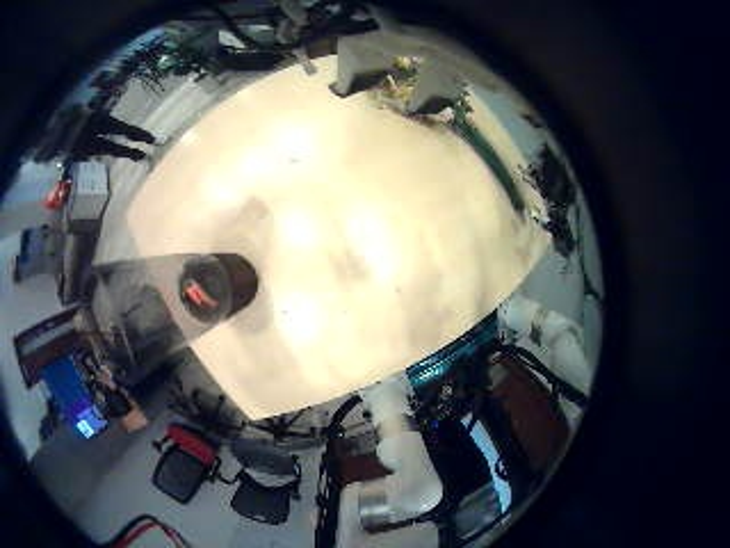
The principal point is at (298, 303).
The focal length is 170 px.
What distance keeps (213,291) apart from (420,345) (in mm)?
389

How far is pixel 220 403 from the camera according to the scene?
1.417 meters

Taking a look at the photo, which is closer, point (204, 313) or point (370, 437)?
point (204, 313)

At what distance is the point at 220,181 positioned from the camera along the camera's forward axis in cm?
28.0

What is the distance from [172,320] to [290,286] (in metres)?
0.215

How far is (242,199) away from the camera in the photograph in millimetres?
285

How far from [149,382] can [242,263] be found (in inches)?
82.40

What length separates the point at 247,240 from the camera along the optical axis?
1.005ft

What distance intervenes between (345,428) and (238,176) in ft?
6.136

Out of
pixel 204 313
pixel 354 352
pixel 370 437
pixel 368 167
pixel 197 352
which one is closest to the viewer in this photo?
pixel 204 313

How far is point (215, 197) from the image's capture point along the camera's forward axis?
11.47 inches

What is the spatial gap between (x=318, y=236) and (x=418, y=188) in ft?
0.692

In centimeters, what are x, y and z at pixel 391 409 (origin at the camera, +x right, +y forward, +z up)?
(19.8, 29.5, -22.5)

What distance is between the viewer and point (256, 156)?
0.257m

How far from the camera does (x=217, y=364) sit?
15.82 inches

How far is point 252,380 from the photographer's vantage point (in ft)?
1.298

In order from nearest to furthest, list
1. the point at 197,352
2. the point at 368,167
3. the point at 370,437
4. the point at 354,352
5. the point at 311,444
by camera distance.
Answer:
the point at 368,167, the point at 354,352, the point at 197,352, the point at 370,437, the point at 311,444

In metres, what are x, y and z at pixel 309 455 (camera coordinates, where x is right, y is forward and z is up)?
(0.114, 1.314, -1.488)

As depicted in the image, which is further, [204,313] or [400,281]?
[400,281]

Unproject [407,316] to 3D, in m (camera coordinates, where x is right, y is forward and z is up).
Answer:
(0.211, 0.292, -0.024)

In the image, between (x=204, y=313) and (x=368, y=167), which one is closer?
(x=204, y=313)

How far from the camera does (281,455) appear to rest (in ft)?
2.788

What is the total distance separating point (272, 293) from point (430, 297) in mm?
306
